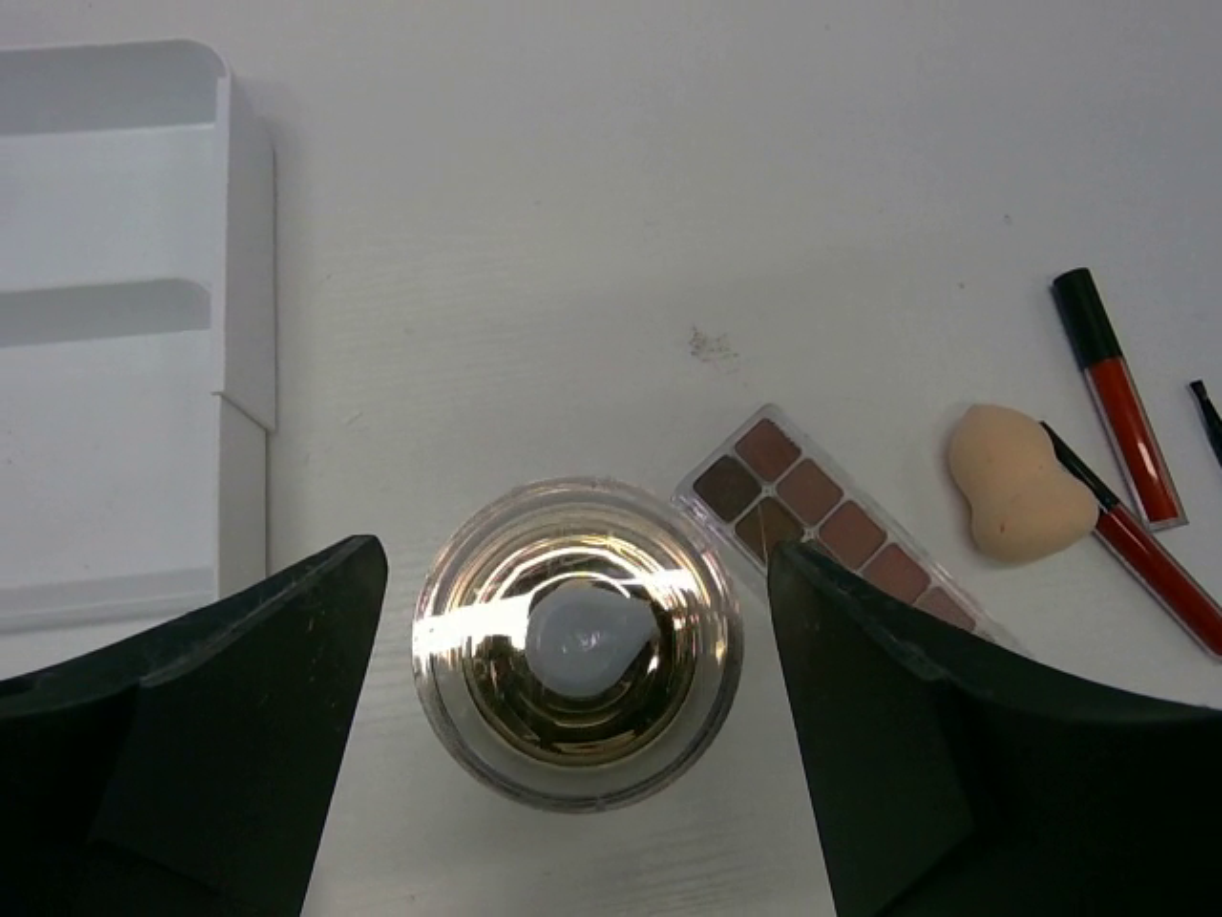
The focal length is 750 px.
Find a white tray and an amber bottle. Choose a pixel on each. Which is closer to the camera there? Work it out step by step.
White tray: at (245, 287), depth ≈ 24.7 cm
Amber bottle: at (577, 639), depth ≈ 10.0 cm
Depths: 10.0 < 24.7
Closer: amber bottle
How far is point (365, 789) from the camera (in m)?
0.234
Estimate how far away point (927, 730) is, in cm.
7.9
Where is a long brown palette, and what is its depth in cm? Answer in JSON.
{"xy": [821, 516], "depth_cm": 26.1}
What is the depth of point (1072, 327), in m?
0.285
